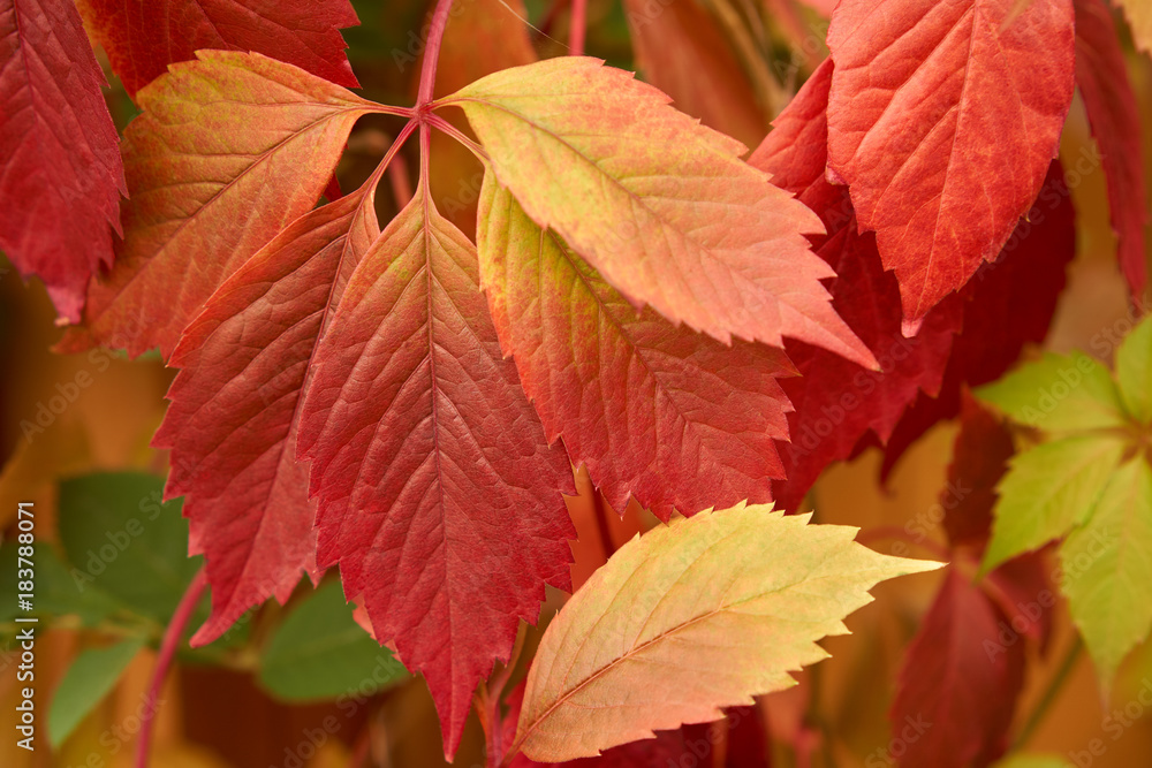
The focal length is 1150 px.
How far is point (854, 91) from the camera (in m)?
0.204
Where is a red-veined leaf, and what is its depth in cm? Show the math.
Position in the image: (257, 409)
Opposite edges: (209, 640), (298, 219)
Span in pixels = √((298 - 209)² + (640 - 219)²) = 430 px
Real span ≈ 8.1 cm
Depth = focal length × real span / span in pixels = 1150 × 8.1 / 430 = 21.7 cm
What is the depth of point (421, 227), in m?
0.209
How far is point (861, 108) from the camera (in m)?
0.203
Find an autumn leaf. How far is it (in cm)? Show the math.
Position in the image: (431, 463)
Opposite edges: (394, 219), (454, 749)
Span in pixels = √((454 - 394)² + (749 - 219)²) = 533 px
Real span ≈ 9.6 cm
Depth = focal length × real span / span in pixels = 1150 × 9.6 / 533 = 20.7 cm
